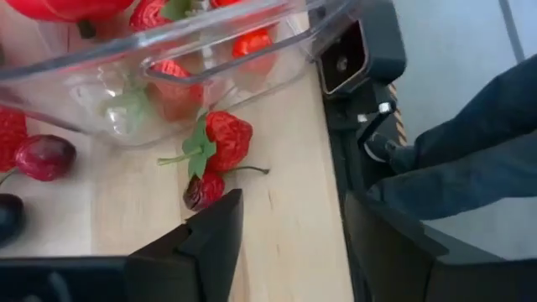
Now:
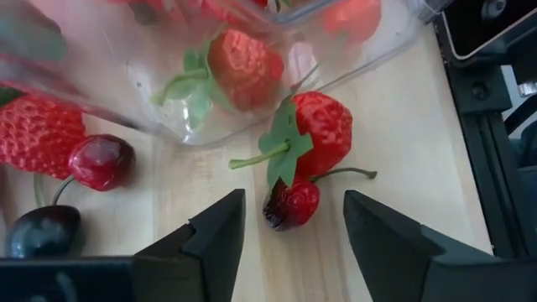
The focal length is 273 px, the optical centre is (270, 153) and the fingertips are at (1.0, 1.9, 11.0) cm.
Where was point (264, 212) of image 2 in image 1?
[183, 197]
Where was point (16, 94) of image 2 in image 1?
out of view
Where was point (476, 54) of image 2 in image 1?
[335, 92]
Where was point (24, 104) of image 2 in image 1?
out of view
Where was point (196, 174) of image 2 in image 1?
[129, 169]
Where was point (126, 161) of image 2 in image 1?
[68, 157]
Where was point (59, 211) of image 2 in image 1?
[3, 199]
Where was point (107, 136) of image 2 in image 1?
[52, 136]
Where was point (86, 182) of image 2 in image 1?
[31, 173]
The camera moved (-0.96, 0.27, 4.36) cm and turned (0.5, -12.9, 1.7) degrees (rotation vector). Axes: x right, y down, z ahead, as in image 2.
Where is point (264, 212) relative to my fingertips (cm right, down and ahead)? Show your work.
In image 1: (183, 197)
Lens distortion: small
Corrected for the turn = (183, 197) rotated by (-0.5, 12.9, -1.7) degrees = (248, 199)
Parallax in x = 248 - 264 = -16 px
Pixels from centre = 248 - 270 = -22 px
Depth = (focal length · move right - pixels from centre · move ahead) / parallax = (273 · (-0.96) - (-22) · 4.36) / (-16) = (-262.08 - (-95.92)) / (-16) = -166.16 / (-16) = 10.4 cm
Right of the camera = (x - centre x) · depth / focal length = (264 - 270) · 10.4 / 273 = -0.2 cm
Down from the camera = (y - centre y) · depth / focal length = (212 - 153) · 10.4 / 273 = 2.2 cm
From the fingertips = (right, down, depth) - fingertips = (-0.2, 2.2, 10.4) - (1.0, 1.9, 11.0) = (-1.2, 0.3, -0.6) cm
Is that point where the fingertips would close? yes
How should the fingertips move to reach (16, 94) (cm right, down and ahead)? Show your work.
In image 1: out of view, so can't triangulate
Depth by eye ≈ 9.5 cm
Right of the camera ≈ -9.0 cm
Down from the camera ≈ -2.1 cm
From the fingertips = (right, down, depth) - fingertips = (-9.0, -2.1, 9.5) - (1.0, 1.9, 11.0) = (-10.0, -4.0, -1.5) cm
Is that point where the fingertips would close? no
